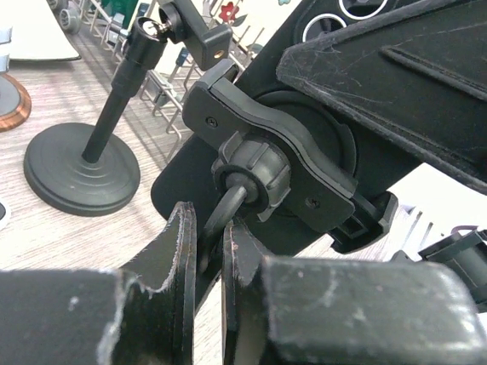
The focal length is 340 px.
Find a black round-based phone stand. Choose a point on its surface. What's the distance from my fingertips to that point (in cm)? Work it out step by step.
Where the fingertips would meet: pixel (207, 216), depth ≈ 14.9 cm
Black round-based phone stand: pixel (81, 188), depth ≈ 30.9 cm
Forward = object depth − fingertip depth = 30.9 − 14.9 = 16.0 cm
Right of the fingertips ≈ -12.1 cm
Down from the fingertips ≈ -0.6 cm
Distance = √(forward² + right² + down²) = √(16.0² + (-12.1)² + (-0.6)²) = 20.1 cm
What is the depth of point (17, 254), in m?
0.261
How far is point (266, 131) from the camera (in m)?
0.125
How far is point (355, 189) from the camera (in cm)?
12.8
